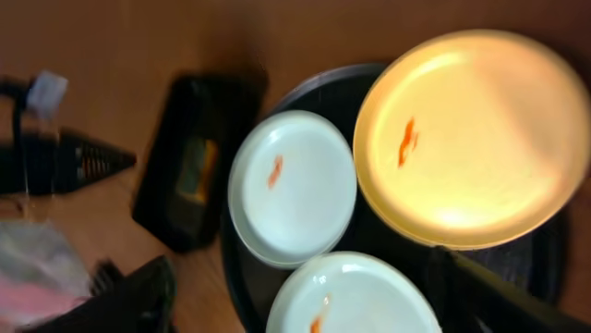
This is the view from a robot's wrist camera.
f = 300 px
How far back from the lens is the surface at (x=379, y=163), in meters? 0.321
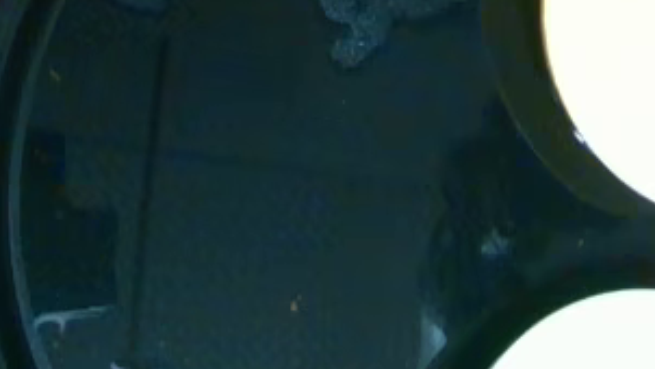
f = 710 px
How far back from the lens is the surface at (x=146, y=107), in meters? 0.245
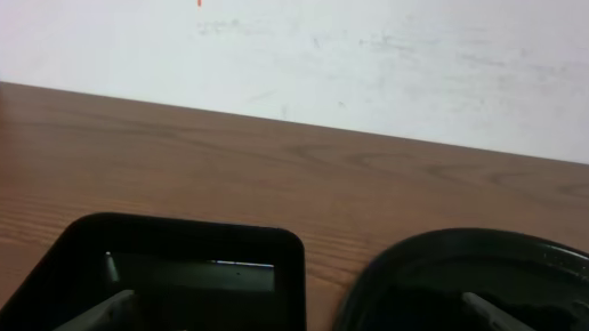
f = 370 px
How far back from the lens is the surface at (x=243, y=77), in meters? 0.569
